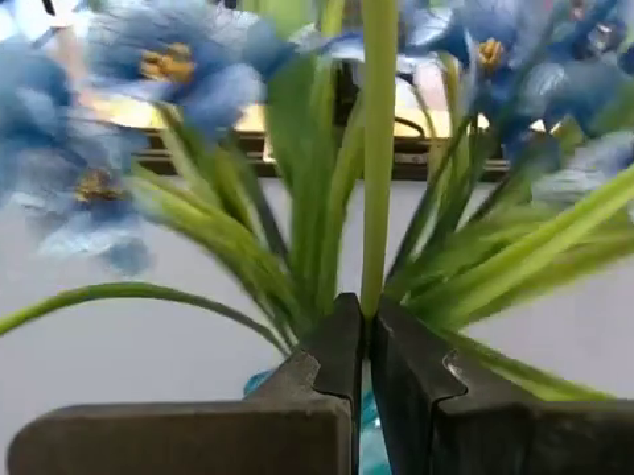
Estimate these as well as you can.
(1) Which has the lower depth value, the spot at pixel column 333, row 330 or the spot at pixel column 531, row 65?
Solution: The spot at pixel column 333, row 330.
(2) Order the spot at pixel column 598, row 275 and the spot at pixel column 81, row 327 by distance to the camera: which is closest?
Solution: The spot at pixel column 81, row 327.
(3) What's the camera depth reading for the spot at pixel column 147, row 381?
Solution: 0.295 metres.
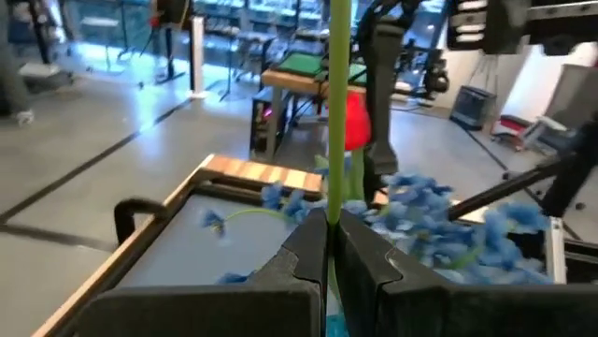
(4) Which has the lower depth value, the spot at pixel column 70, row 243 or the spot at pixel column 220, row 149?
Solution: The spot at pixel column 70, row 243.
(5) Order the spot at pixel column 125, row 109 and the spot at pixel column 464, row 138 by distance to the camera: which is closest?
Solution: The spot at pixel column 125, row 109.
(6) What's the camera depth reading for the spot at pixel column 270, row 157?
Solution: 2.255 metres.
